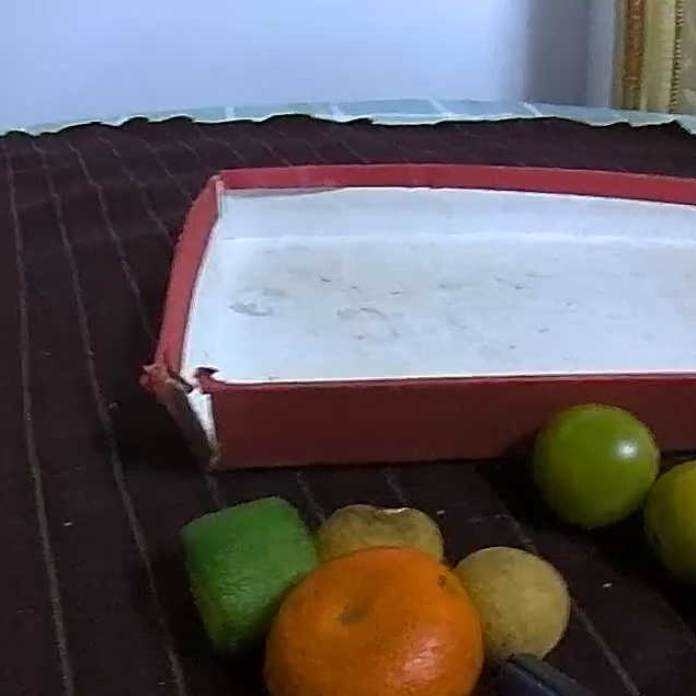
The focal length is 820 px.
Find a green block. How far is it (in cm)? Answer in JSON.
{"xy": [246, 571], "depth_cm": 17.3}
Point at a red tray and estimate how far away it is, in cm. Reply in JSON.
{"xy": [537, 289], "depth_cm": 32.9}
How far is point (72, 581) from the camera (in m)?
0.206
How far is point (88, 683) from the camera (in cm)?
17.8
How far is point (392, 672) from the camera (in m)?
0.142
